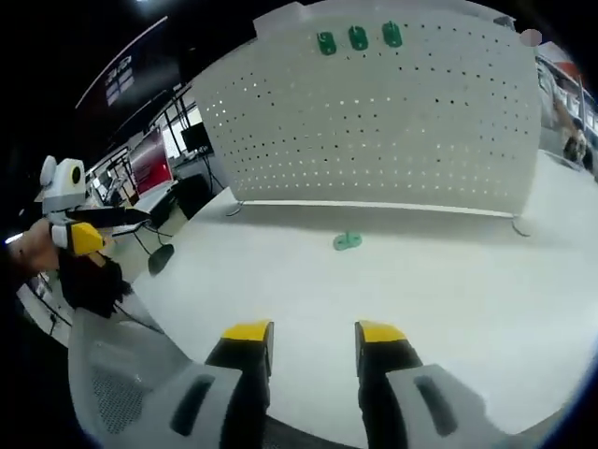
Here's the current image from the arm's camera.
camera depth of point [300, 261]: 12.3 inches.
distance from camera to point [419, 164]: 11.3 inches.
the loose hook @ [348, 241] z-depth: 12.4 inches.
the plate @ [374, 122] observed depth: 10.7 inches.
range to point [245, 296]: 11.0 inches.
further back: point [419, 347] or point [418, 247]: Point [418, 247].
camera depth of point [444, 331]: 6.5 inches.
